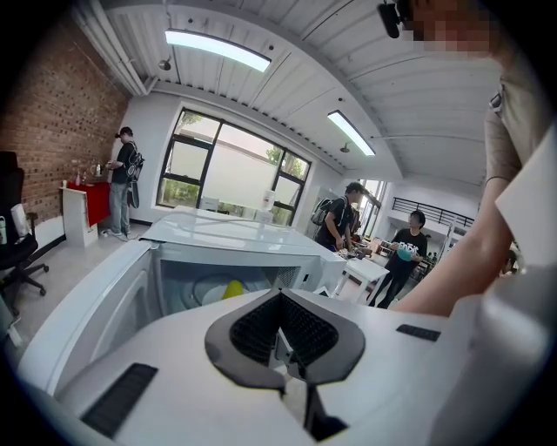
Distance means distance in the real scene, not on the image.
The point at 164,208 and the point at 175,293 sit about 2.98 meters from each other.
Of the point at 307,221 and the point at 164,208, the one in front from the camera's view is the point at 164,208.
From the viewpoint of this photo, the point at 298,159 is 3.46 meters away.
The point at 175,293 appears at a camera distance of 0.27 meters.
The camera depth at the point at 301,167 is 3.59 meters.
